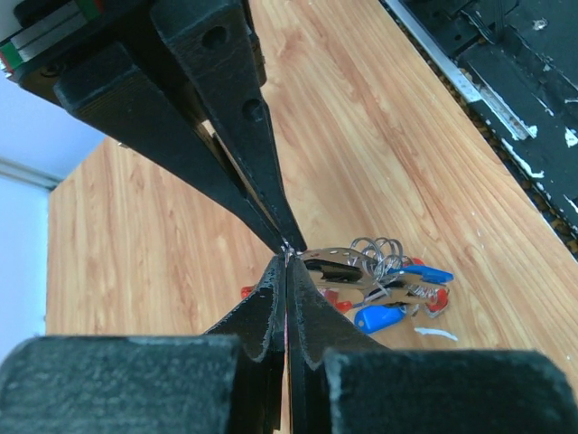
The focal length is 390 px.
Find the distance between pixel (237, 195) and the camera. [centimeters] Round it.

around 15 cm

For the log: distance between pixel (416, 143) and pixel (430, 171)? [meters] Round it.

around 0.03 m

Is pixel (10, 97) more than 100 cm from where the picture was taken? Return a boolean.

false

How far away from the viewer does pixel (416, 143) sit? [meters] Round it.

around 0.36 m

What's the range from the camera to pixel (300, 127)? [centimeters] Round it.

around 45 cm

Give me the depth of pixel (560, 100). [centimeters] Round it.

around 30 cm

